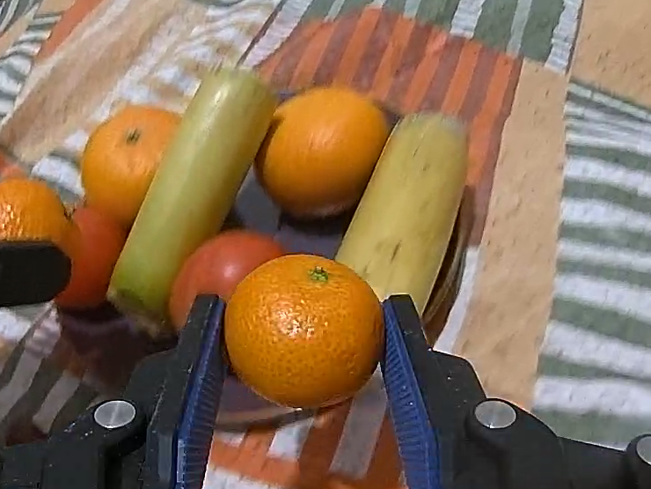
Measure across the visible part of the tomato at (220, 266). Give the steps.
Actual span ~ 4.4 cm
Opposite edges: (169, 308), (262, 234)
Span in the image = sqrt((262 - 169)**2 + (308 - 234)**2) = 119 px
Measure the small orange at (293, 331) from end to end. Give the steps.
Actual span ~ 3.2 cm
Opposite edges: (224, 331), (383, 331)
Span in the image = 383 - 224 = 159 px
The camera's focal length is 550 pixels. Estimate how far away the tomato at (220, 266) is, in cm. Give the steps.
Depth = focal length * actual span / span in the image = 550 * 4.4 / 119 = 20.3 cm
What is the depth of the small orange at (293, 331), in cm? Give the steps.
Depth = focal length * actual span / span in the image = 550 * 3.2 / 159 = 11.1 cm
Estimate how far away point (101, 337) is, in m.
0.221
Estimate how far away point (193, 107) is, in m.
0.225
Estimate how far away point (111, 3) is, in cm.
43.2
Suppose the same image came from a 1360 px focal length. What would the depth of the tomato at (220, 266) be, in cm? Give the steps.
Depth = focal length * actual span / span in the image = 1360 * 4.4 / 119 = 50.3 cm
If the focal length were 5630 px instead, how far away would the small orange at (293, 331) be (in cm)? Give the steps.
Depth = focal length * actual span / span in the image = 5630 * 3.2 / 159 = 113.3 cm
